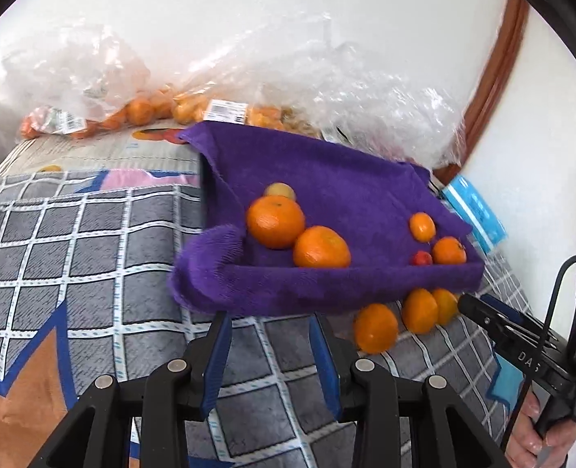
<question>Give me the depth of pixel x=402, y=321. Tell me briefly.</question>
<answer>Depth: 18.3 centimetres.</answer>
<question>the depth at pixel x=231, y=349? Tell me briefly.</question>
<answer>I'd say 12.5 centimetres.</answer>
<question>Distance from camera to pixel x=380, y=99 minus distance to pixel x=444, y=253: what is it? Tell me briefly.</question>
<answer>9.0 centimetres, approximately.</answer>
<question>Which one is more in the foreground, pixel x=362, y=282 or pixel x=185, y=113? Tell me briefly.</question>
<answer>I'd say pixel x=362, y=282.</answer>
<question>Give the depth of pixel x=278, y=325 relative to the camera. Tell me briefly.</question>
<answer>14.4 centimetres or so.</answer>
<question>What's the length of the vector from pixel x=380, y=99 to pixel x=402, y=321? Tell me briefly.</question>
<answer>Just about 32.1 centimetres.</answer>
